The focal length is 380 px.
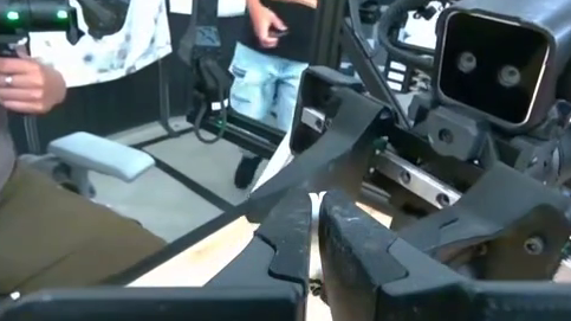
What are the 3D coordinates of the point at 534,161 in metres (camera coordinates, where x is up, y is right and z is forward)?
(0.000, 0.103, 0.159)

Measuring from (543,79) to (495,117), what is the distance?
22mm

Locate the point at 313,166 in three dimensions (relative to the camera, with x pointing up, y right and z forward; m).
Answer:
(-0.002, 0.011, 0.153)

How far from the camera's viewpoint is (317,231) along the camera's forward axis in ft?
0.322

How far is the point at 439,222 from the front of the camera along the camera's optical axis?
0.125m

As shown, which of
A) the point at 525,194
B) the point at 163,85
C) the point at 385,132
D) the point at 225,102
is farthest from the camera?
the point at 163,85

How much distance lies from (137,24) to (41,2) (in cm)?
201.6

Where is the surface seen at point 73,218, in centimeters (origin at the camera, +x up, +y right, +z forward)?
(-10.2, -37.3, 67.7)

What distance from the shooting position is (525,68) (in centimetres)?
13.9

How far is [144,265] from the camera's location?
1.311 feet

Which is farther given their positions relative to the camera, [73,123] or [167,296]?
[73,123]

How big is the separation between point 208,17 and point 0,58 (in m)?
0.300

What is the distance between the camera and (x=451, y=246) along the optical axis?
0.390ft

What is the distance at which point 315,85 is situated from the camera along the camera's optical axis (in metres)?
0.205

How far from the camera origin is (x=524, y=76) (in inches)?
5.54

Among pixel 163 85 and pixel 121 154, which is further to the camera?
pixel 163 85

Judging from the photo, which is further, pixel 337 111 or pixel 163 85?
pixel 163 85

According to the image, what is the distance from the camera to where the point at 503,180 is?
128mm

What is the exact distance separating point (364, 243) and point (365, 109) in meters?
0.110

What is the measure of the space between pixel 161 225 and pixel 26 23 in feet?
4.729

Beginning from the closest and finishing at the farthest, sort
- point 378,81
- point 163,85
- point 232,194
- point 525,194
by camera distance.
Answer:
point 525,194 < point 378,81 < point 232,194 < point 163,85

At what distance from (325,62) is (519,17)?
1.265 feet

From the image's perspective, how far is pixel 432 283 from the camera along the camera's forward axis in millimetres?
60
